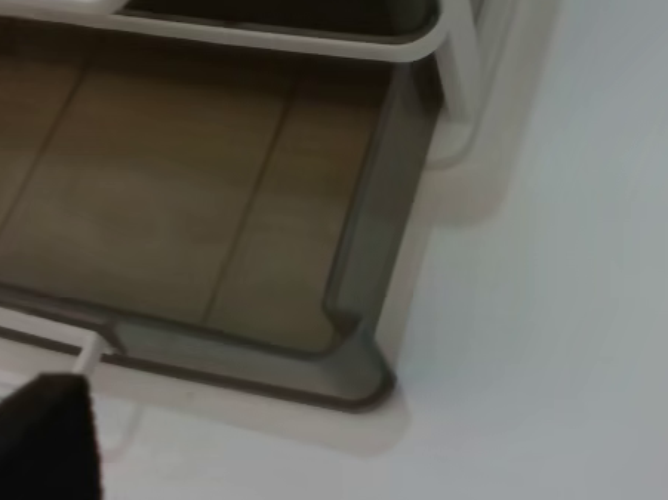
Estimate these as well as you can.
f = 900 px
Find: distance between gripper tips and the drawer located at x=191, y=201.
372 millimeters
